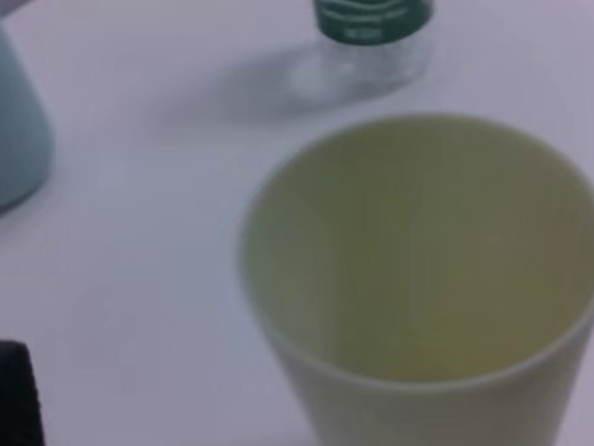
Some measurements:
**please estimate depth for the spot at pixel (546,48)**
around 37.6 cm

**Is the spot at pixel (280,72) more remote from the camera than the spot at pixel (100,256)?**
yes

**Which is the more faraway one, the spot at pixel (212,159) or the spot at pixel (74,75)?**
the spot at pixel (74,75)

